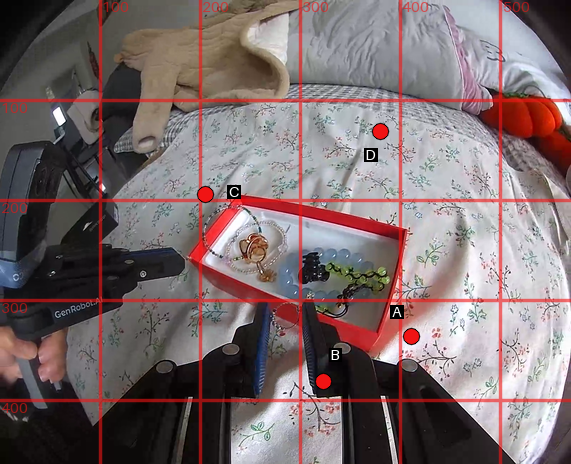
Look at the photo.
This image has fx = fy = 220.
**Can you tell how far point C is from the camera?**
~33 cm.

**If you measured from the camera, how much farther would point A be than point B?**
~9 cm.

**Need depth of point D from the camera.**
~33 cm.

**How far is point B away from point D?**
~41 cm.

